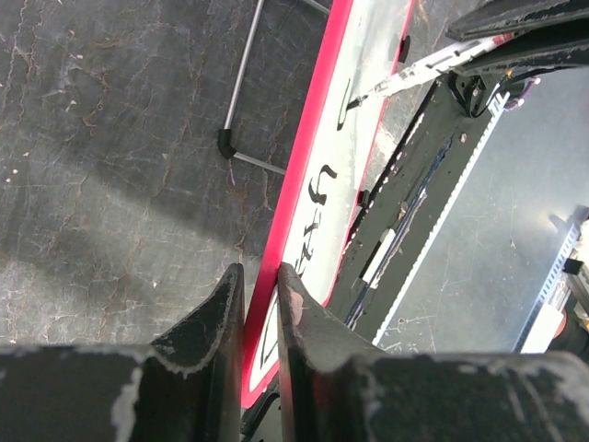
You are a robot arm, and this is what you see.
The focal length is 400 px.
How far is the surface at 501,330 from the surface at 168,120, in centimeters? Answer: roughly 63.5 centimeters
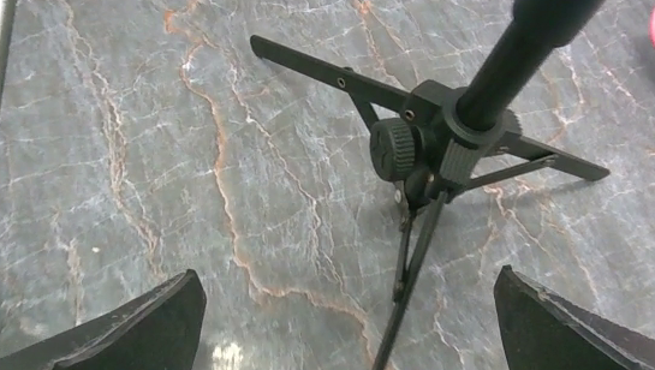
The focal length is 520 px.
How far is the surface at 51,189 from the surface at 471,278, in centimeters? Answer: roughly 18.0 centimeters
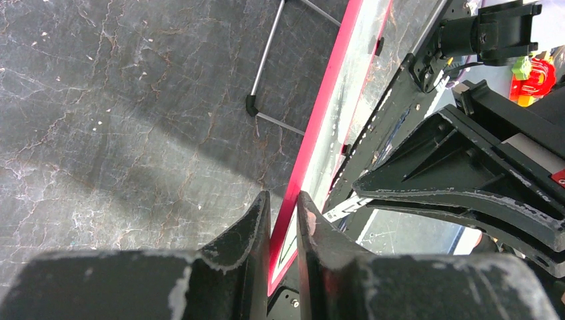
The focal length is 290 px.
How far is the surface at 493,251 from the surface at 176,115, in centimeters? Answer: roughly 104.9 centimeters
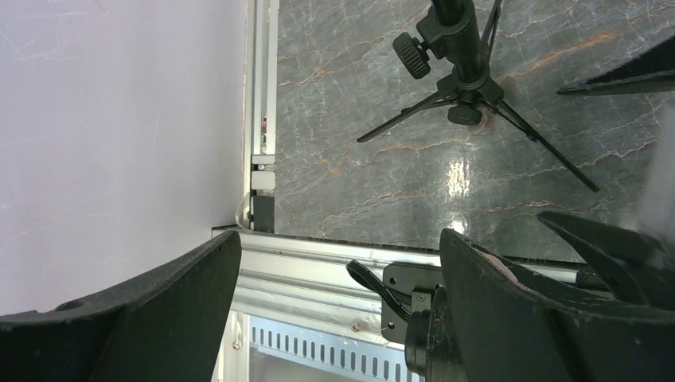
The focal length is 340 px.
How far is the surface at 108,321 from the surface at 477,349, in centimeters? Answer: roughly 9.9 centimeters
